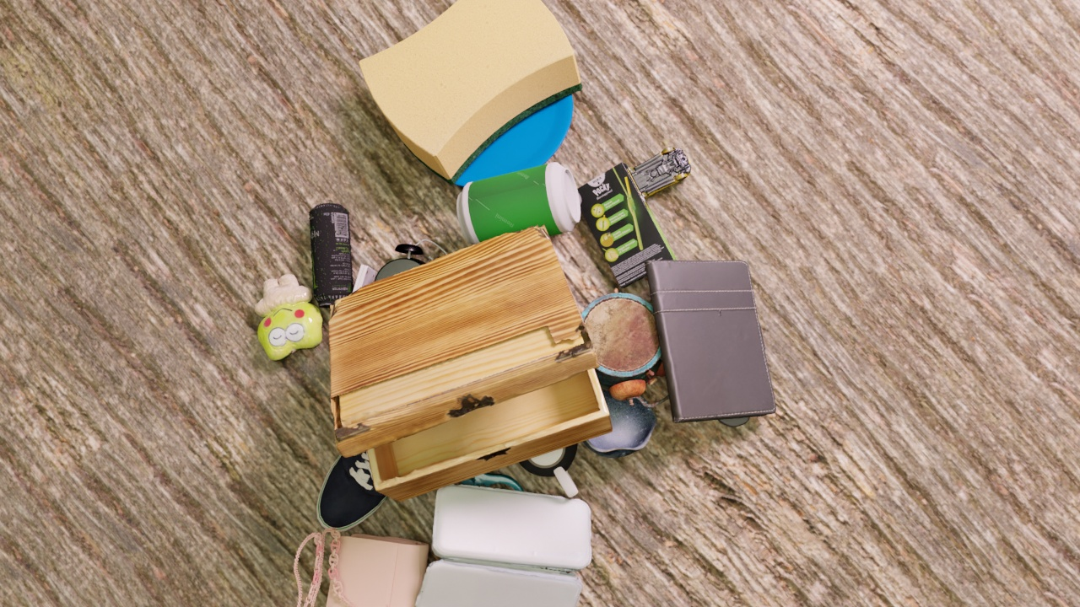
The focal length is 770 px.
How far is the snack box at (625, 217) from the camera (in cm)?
104.0
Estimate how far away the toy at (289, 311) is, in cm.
104.2
